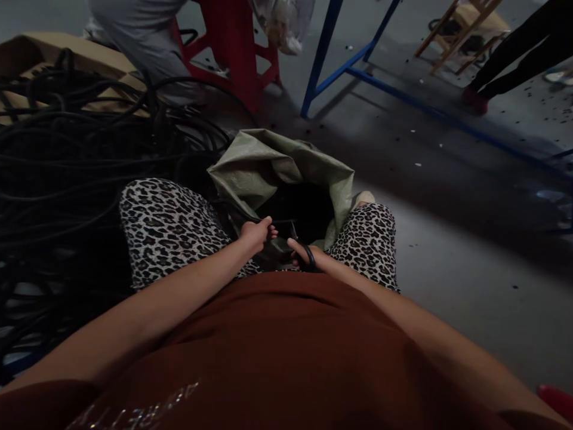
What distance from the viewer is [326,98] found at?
1.052m

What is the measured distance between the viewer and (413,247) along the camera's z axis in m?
0.868

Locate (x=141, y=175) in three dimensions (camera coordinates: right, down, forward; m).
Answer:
(-0.432, -0.158, 0.609)

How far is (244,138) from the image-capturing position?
47.7 centimetres

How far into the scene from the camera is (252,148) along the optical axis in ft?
1.482

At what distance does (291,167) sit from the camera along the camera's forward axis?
544 millimetres

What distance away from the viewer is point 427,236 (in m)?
0.923

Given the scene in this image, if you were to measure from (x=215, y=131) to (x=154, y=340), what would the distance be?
0.981 meters

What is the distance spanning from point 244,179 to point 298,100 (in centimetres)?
88.7

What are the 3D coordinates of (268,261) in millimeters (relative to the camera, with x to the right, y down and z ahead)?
(-56, 200, 617)

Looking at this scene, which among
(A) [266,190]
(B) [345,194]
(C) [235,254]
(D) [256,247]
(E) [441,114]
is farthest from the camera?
(E) [441,114]

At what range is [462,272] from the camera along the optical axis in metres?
0.831

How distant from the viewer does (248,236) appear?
0.379 m

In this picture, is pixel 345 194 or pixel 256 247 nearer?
pixel 256 247

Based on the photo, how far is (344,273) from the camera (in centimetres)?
33.7

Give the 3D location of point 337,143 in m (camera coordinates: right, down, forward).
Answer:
(0.271, -0.503, 0.970)

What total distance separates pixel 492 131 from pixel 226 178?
1.822 metres

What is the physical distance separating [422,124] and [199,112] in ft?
4.166

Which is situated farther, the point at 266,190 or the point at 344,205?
the point at 266,190

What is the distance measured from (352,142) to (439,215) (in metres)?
0.739

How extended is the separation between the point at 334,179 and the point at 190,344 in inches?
21.28

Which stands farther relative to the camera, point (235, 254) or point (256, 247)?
point (256, 247)

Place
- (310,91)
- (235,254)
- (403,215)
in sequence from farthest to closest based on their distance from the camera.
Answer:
(403,215)
(310,91)
(235,254)
